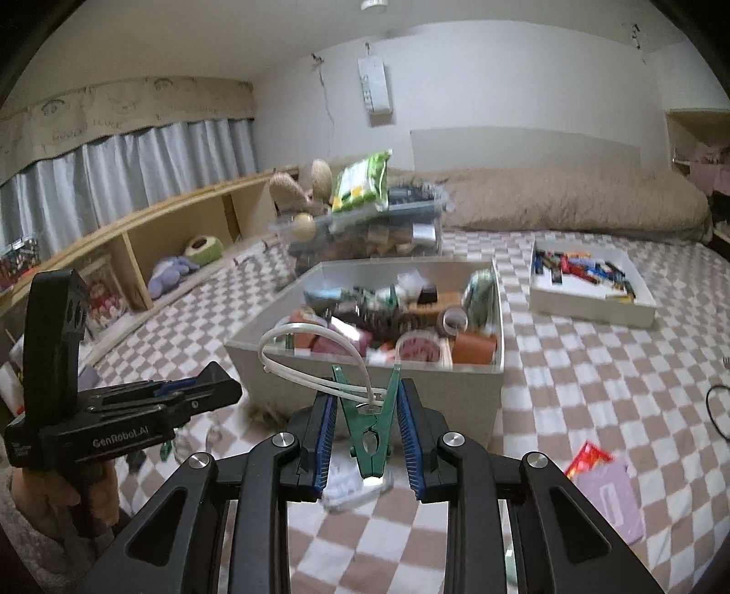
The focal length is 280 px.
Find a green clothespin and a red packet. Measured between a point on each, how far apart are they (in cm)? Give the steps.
Green clothespin: pixel (368, 427), depth: about 11.5 cm
Red packet: pixel (586, 452), depth: about 19.3 cm
Gap in the image plane: about 23.7 cm
Depth gap = 19.3 - 11.5 = 7.8 cm
Straight-line distance = sqrt(gap in the image plane^2 + depth gap^2) = sqrt(23.7^2 + 7.8^2) = 25.0 cm
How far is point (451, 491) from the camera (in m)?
0.065
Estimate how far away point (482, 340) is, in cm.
28.0
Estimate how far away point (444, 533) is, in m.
0.177
